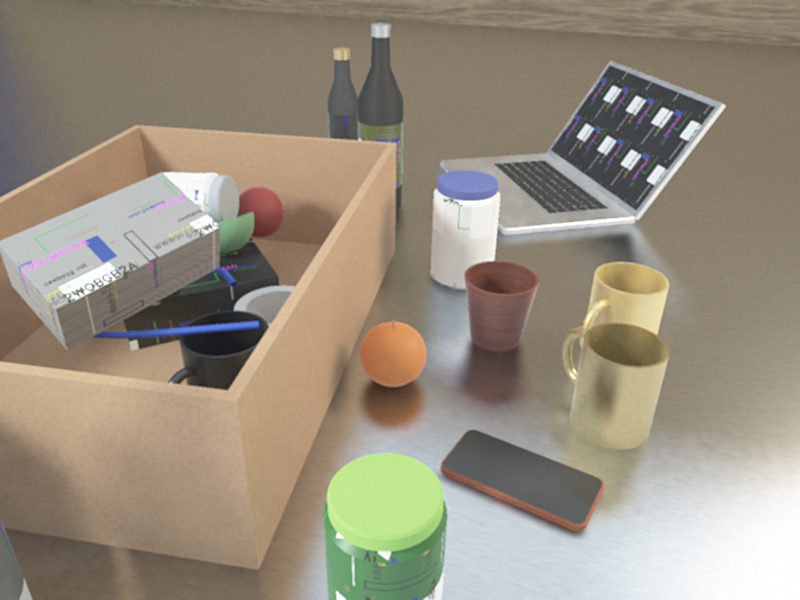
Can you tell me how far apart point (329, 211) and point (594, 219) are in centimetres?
44.8

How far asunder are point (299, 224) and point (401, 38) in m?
1.969

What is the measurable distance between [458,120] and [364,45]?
42.69 inches

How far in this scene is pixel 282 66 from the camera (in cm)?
225.8

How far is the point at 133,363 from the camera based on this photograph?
78.6 centimetres

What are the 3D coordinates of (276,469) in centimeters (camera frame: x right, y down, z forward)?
(-10.3, 14.1, 56.8)

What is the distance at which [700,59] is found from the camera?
2.482m

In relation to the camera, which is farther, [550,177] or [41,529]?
[550,177]

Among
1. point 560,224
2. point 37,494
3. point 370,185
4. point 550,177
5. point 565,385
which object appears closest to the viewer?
point 37,494

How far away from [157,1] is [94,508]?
365.8cm

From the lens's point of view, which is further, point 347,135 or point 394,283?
point 347,135

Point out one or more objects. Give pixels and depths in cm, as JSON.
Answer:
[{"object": "jar", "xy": [463, 224], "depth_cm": 90.2}]

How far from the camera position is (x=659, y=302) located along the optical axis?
755mm

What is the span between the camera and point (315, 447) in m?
0.673

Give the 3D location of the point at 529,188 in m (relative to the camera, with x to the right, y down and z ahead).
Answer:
(0.240, -0.207, 1.270)

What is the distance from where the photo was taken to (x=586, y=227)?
3.757 feet

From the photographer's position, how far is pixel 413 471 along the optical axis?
1.629 ft

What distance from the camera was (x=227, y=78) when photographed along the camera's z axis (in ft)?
6.857
